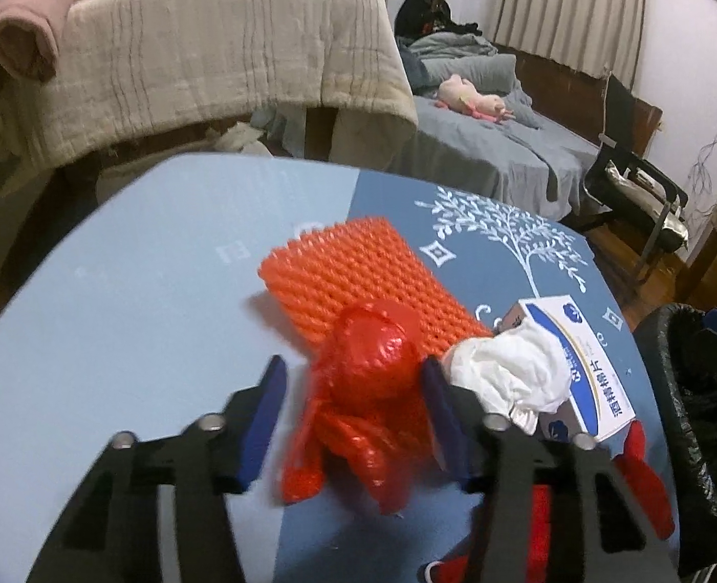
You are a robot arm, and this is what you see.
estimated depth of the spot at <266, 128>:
1860 mm.
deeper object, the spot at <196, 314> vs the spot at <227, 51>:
The spot at <227, 51>.
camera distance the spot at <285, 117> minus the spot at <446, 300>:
1446 mm.
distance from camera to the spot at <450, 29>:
1234 mm.
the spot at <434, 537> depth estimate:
107 mm.
